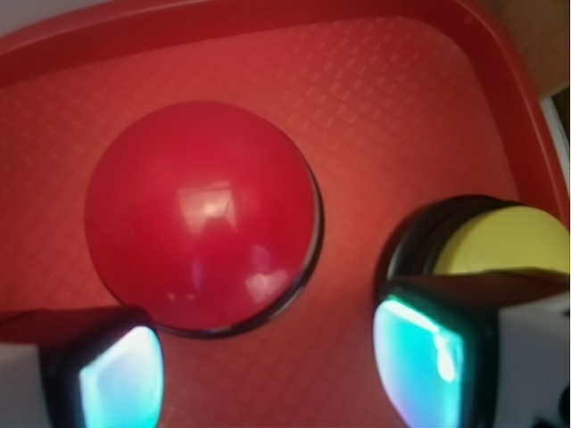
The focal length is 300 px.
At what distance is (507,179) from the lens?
0.438ft

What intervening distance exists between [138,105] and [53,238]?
0.067m

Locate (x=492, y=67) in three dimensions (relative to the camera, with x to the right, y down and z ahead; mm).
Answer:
(108, -74, 132)

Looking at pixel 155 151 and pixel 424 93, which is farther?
pixel 424 93

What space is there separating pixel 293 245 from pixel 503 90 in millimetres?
133

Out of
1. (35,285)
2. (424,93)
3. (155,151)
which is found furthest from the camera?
(424,93)

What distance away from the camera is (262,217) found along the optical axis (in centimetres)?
8.4

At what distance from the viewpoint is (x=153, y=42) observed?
5.05 inches

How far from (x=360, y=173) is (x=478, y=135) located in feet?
0.210

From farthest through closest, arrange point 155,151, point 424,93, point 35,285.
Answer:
point 424,93
point 35,285
point 155,151

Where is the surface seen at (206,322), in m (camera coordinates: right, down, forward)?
(-0.018, 0.029, 0.083)

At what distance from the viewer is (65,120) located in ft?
0.405

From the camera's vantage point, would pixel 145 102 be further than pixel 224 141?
Yes

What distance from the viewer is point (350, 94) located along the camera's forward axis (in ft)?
0.439

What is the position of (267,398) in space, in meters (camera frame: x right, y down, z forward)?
(-0.002, 0.071, 0.113)

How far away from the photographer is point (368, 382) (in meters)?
0.116

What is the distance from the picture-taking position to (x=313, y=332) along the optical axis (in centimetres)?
11.8

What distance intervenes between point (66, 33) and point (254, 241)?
0.408ft

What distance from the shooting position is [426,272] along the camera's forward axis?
0.326ft

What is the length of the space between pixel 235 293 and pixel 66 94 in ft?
0.393

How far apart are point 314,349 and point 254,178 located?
7.5 cm

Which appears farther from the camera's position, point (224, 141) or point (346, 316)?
point (346, 316)

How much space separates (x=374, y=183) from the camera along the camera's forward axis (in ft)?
0.421
